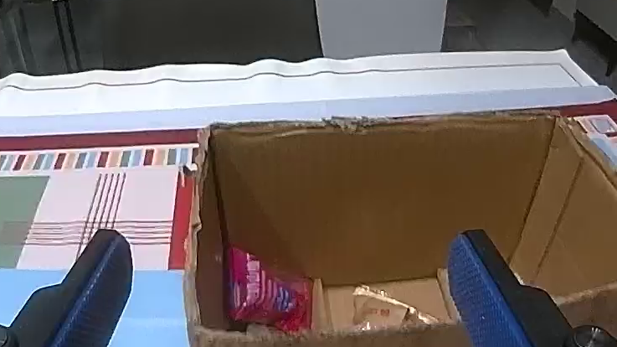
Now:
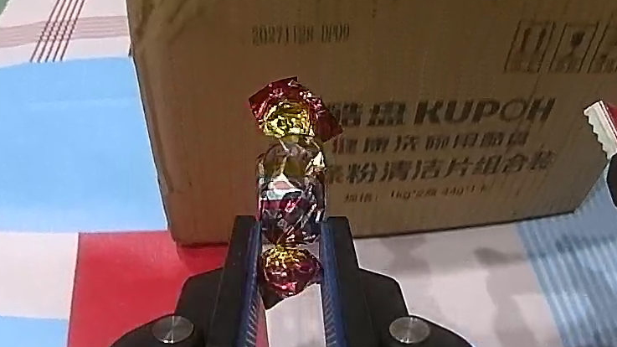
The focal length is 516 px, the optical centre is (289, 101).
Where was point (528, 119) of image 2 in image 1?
out of view
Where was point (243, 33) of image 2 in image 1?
out of view
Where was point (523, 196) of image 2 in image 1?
out of view
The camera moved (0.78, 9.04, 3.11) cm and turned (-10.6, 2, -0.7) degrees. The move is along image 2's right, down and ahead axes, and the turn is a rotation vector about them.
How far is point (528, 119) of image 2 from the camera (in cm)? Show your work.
In image 1: out of view, so can't triangulate
Estimated depth ~ 20.1 cm
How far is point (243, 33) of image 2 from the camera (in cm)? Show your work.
In image 1: out of view, so can't triangulate
Estimated depth ~ 16.4 cm
